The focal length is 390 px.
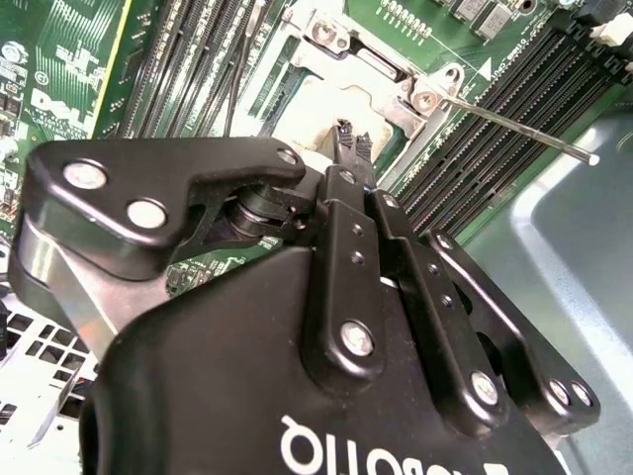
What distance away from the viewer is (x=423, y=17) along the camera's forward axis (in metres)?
0.140

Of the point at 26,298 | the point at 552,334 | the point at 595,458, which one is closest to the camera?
the point at 26,298

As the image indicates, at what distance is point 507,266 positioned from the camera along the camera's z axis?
17.1cm

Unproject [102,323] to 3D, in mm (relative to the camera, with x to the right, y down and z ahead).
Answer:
(-37, 15, 67)

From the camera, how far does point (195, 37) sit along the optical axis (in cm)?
14.3

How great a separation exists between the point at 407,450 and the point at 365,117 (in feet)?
0.407

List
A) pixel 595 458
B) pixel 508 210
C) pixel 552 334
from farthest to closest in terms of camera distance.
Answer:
pixel 508 210
pixel 552 334
pixel 595 458

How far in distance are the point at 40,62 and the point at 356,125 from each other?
127mm

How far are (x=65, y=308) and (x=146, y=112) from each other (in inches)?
4.28

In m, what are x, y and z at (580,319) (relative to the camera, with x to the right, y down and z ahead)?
(0.092, 0.029, 0.134)

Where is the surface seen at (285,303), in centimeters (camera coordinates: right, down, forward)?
(-0.6, 1.3, 7.7)

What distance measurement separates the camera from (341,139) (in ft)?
0.494

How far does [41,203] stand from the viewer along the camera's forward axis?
0.068m

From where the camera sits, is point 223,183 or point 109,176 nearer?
point 109,176

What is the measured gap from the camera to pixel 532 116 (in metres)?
0.159

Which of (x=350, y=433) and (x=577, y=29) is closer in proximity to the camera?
(x=350, y=433)

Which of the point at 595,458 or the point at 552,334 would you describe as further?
the point at 552,334

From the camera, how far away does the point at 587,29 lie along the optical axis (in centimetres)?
13.2

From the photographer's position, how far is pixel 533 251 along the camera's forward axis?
0.538 feet

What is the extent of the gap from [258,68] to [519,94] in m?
0.103

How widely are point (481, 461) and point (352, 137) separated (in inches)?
4.63

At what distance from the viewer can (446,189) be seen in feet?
0.589

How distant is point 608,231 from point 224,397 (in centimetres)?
14.9
